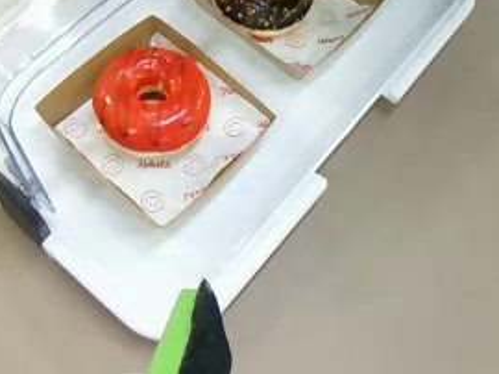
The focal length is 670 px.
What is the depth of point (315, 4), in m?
0.618
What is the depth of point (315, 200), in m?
0.530
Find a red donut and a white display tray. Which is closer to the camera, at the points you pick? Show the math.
Red donut: pixel (152, 97), depth ≈ 51.1 cm
White display tray: pixel (132, 263), depth ≈ 45.9 cm
Comparison: 45.9 < 51.1
Answer: white display tray
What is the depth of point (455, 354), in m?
0.491
